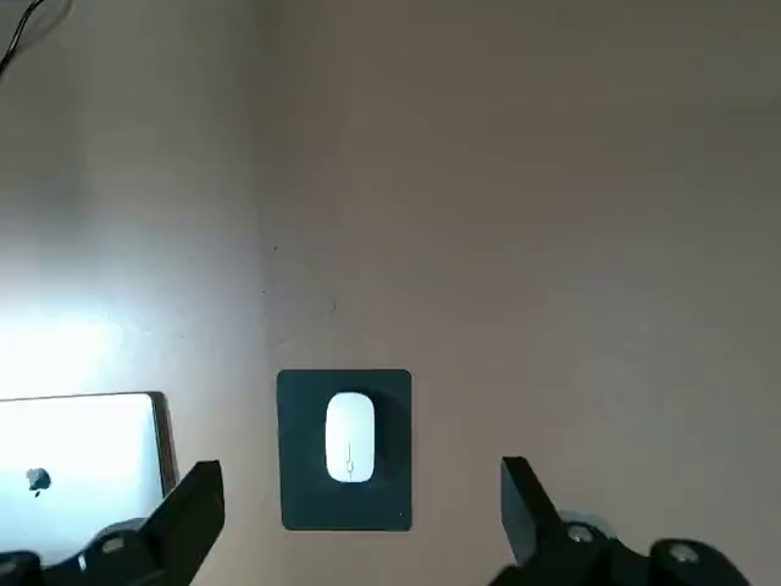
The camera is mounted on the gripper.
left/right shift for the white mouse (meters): left: 0.04
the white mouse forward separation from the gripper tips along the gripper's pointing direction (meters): 0.39
